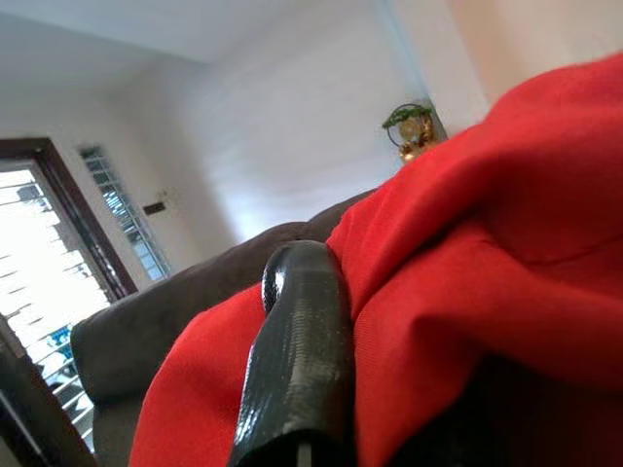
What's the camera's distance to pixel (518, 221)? 6.3 cm
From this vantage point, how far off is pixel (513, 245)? 6.3 cm
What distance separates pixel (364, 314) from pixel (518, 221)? 2.9 cm
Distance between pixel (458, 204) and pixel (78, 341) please 107.6 cm
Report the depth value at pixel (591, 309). 7.0 cm
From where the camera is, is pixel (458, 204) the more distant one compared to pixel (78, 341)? no
